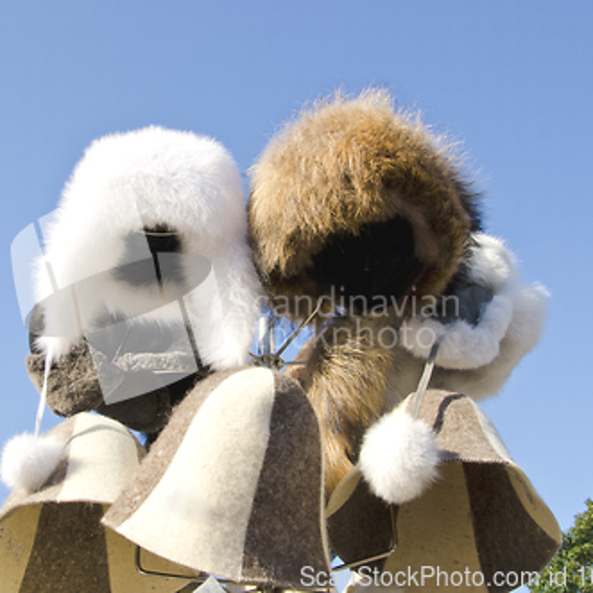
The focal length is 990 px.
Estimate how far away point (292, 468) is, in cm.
95.0
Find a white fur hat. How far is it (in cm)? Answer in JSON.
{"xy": [146, 205], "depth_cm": 113.0}
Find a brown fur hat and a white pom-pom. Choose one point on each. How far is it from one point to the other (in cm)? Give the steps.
Brown fur hat: at (359, 205), depth ≈ 104.4 cm
White pom-pom: at (400, 457), depth ≈ 100.0 cm
Gap in the image plane ≈ 26.2 cm
Depth gap = 104.4 − 100.0 = 4.4 cm
Distance = √(gap in the image plane² + depth gap²) = √(26.2² + 4.4²) = 26.6 cm
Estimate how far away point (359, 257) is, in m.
1.109
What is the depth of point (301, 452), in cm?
96.4
